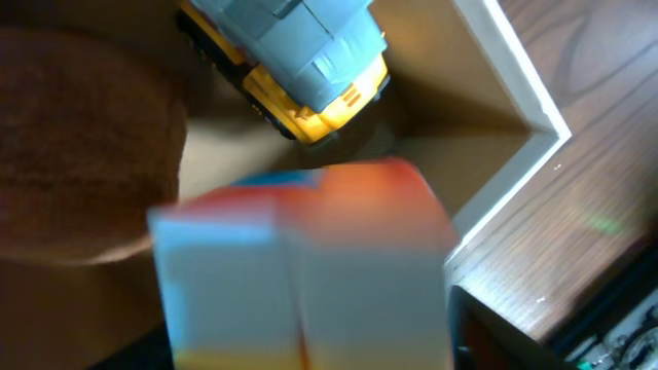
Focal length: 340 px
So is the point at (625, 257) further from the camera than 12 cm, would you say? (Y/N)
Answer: Y
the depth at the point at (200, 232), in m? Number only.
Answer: 0.061
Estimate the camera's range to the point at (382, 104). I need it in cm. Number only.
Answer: 19.4
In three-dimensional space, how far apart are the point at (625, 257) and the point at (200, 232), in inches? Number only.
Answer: 14.5
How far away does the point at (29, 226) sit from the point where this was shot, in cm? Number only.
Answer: 9.7
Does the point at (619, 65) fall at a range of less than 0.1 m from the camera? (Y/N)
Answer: N
